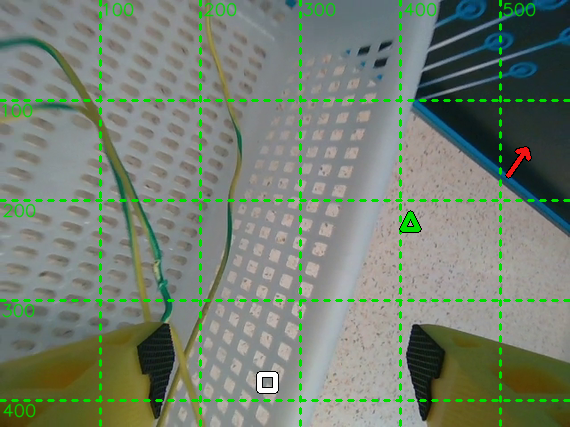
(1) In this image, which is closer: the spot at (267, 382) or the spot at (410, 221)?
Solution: the spot at (267, 382)
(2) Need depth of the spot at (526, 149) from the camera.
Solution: about 36.8 centimetres
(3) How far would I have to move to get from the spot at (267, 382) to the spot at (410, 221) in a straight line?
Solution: about 22.1 centimetres
